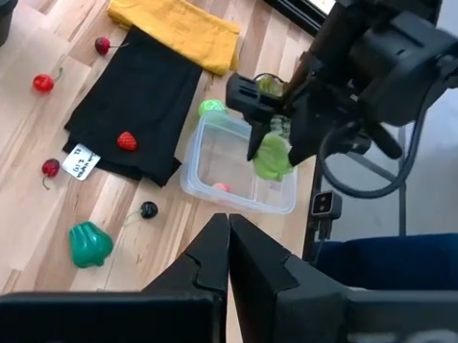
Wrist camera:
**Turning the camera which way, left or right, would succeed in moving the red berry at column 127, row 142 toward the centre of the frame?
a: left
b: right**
a: left

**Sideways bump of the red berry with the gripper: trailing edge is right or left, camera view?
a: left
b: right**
b: right

